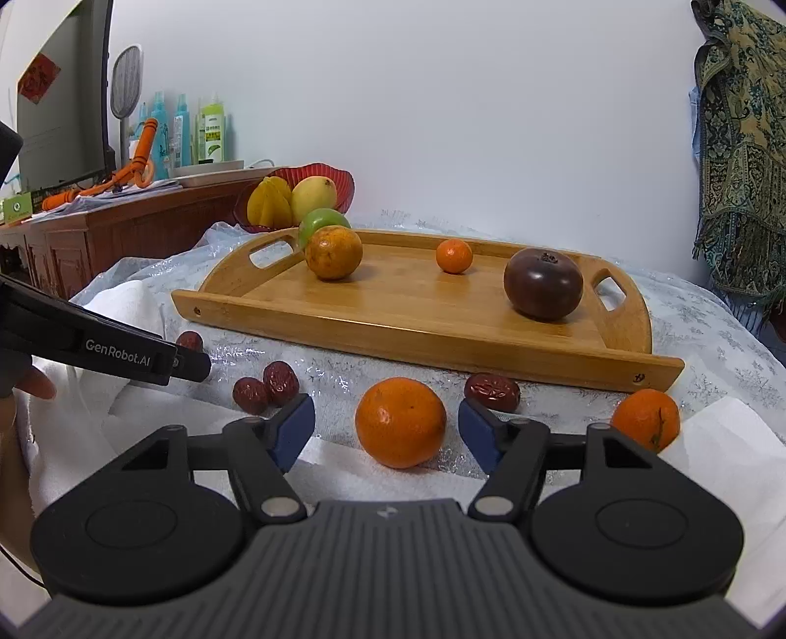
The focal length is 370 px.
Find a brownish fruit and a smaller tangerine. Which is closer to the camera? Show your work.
Brownish fruit: pixel (544, 282), depth: about 25.0 cm
Smaller tangerine: pixel (454, 253), depth: about 34.9 cm
Compare the depths: 25.0 < 34.9
Closer to the camera: brownish fruit
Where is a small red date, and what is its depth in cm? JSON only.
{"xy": [495, 391], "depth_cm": 18.2}
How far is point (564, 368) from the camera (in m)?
0.20
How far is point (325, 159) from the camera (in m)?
0.79
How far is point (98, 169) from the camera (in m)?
0.58
